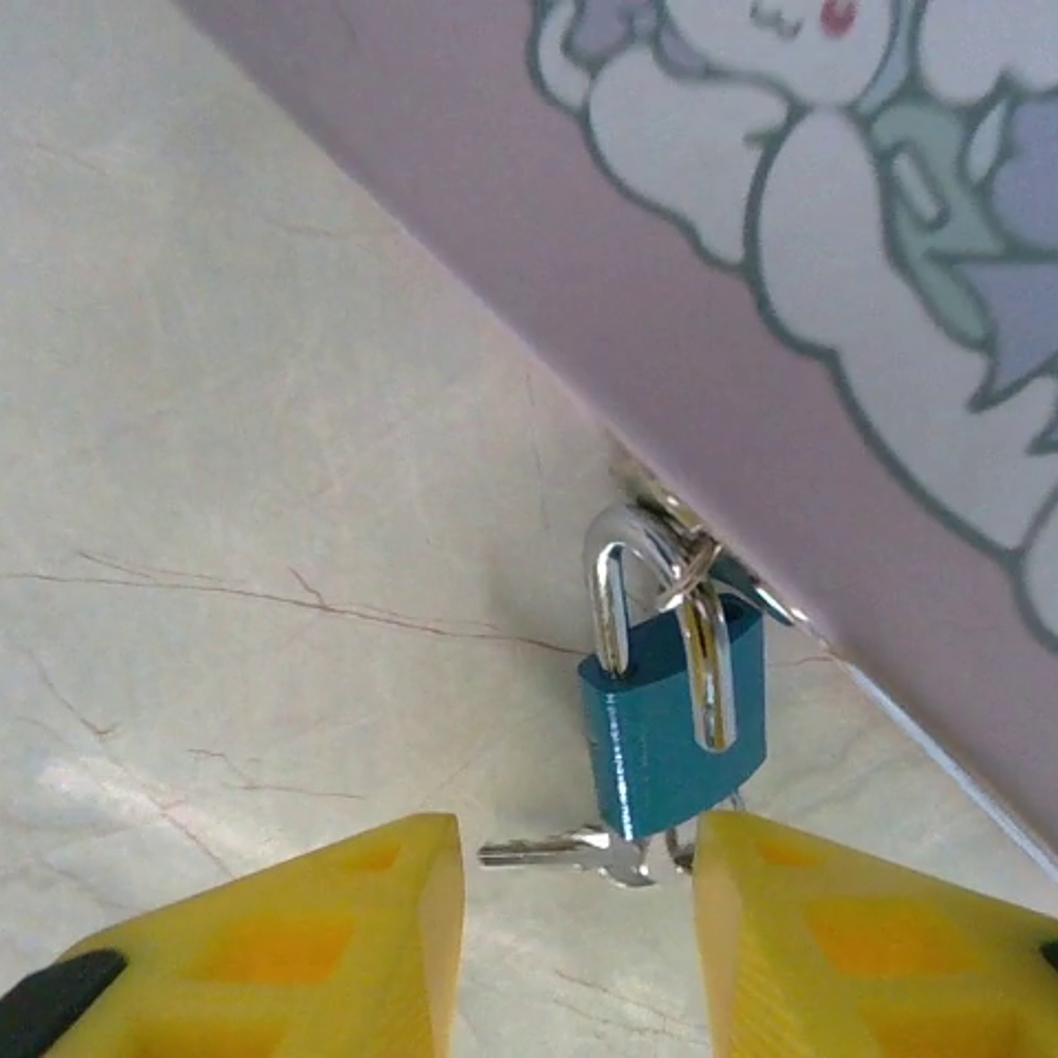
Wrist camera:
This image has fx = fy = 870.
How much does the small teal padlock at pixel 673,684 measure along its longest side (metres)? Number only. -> 0.039
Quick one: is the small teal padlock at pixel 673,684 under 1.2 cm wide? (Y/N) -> N.
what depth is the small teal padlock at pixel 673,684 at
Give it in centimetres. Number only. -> 11.1
